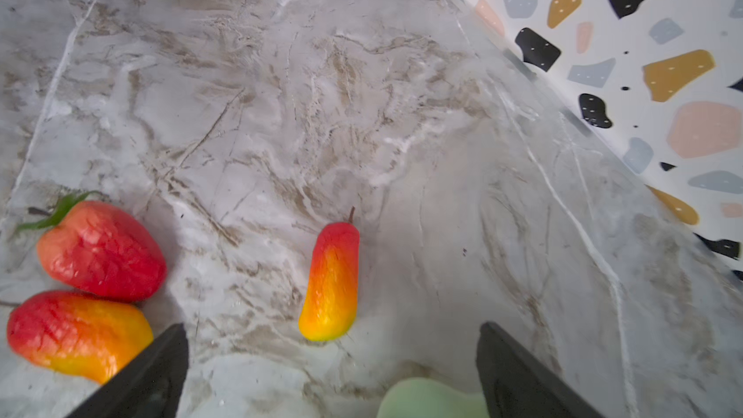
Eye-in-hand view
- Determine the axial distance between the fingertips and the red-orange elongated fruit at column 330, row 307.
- 8.1 centimetres
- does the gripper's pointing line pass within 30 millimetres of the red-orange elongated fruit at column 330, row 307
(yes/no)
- no
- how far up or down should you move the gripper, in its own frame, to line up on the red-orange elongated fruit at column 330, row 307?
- down by 8.5 centimetres
